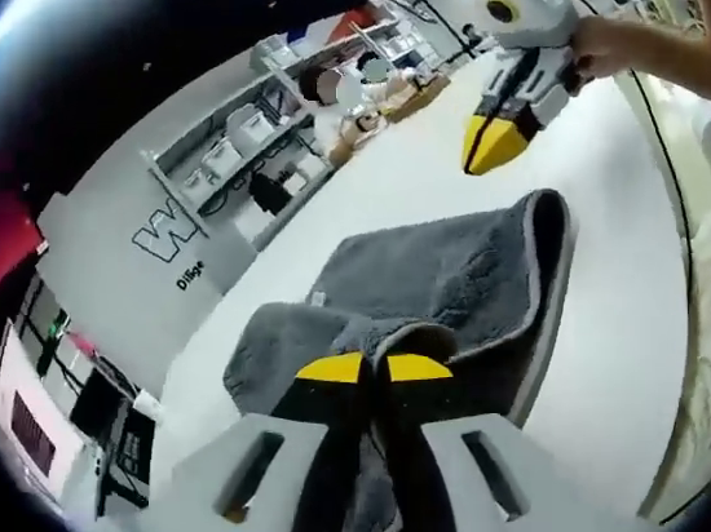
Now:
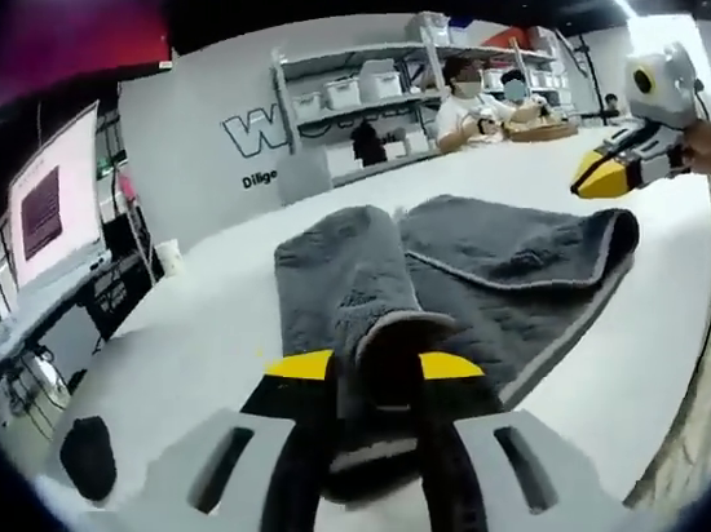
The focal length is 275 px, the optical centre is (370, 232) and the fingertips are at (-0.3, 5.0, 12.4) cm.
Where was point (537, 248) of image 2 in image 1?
[457, 294]
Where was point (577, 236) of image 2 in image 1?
[496, 258]
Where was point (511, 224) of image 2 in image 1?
[424, 253]
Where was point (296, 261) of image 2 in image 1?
[245, 384]
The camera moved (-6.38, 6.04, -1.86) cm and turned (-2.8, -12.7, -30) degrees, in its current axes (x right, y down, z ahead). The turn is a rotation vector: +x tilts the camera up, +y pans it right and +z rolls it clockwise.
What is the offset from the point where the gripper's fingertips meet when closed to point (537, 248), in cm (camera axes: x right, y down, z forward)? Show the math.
In image 1: (457, 294)
Lens distortion: large, but it has little effect on this depth
Corrected for the turn = (457, 294) rotated by (2.8, 12.7, 30) degrees = (481, 339)
Parallax in y = 339 - 248 = 91 px
Pixels from centre = 339 - 232 = 107 px
Depth = (focal length · move down - pixels from centre · move ahead) / parallax = (275 · 6.04 - 107 · (-1.86)) / 91 = (1661 - (-199.02)) / 91 = 1860.02 / 91 = 20.4 cm
Right of the camera ≈ 14.3 cm
Down from the camera ≈ 1.3 cm
Offset = (right, down, depth) - fingertips = (14.3, 1.3, 20.4) - (-0.3, 5.0, 12.4) = (14.6, -3.7, 8.0) cm
If I closed now, would that point be between the fingertips? no
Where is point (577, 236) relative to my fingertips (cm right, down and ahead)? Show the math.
In image 1: (496, 258)
Lens distortion: large, but it has little effect on this depth
Corrected for the turn = (496, 258) rotated by (2.8, 12.7, 30) degrees = (543, 331)
Parallax in y = 331 - 236 = 95 px
Pixels from centre = 331 - 232 = 99 px
Depth = (focal length · move down - pixels from centre · move ahead) / parallax = (275 · 6.04 - 99 · (-1.86)) / 95 = (1661 - (-184.14)) / 95 = 1845.14 / 95 = 19.4 cm
Right of the camera ≈ 18.4 cm
Down from the camera ≈ 0.4 cm
Offset = (right, down, depth) - fingertips = (18.4, 0.4, 19.4) - (-0.3, 5.0, 12.4) = (18.7, -4.6, 7.0) cm
If I closed now, would that point be between the fingertips? no
